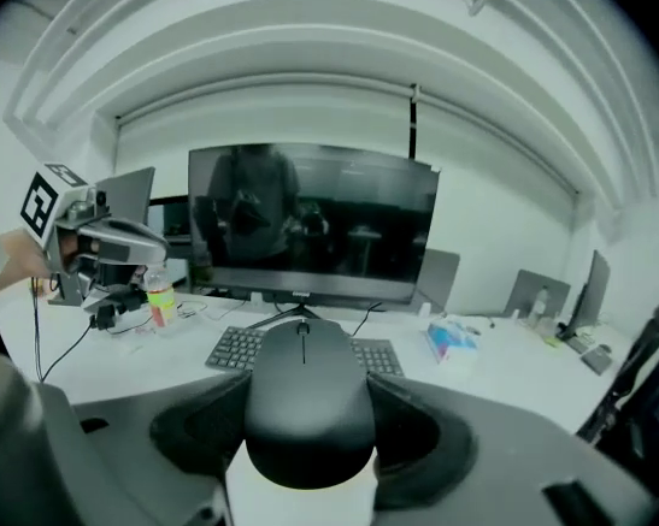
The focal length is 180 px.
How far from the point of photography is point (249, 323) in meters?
0.470

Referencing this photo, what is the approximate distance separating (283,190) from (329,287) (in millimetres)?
259

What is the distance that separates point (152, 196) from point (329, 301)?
43.32 inches

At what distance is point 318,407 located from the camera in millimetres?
75

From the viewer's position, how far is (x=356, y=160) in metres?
0.388

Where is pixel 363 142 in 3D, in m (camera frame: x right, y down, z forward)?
(0.158, -0.544, 0.757)

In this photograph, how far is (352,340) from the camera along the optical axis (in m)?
0.422

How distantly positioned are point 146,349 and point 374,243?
610 mm

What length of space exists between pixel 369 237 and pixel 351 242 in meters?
0.045

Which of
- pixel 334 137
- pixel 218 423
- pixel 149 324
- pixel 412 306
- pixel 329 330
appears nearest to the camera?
pixel 218 423

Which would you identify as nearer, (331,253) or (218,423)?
(218,423)

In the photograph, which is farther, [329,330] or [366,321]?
[366,321]

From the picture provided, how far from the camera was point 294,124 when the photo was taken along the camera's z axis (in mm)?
719

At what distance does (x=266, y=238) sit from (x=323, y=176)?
0.195 meters

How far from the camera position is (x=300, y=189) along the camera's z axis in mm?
397

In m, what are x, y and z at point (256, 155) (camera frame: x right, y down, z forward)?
(-0.160, -0.248, 0.367)

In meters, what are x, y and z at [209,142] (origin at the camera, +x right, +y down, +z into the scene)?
(-0.562, -0.603, 0.699)

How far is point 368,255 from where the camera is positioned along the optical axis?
449 mm

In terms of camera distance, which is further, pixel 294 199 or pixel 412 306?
pixel 412 306

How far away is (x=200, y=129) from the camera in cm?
67.7

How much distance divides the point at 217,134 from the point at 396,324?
1.127m

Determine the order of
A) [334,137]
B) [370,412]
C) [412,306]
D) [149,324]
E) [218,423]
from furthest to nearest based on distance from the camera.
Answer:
[334,137] → [412,306] → [149,324] → [370,412] → [218,423]

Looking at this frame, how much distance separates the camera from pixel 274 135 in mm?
723
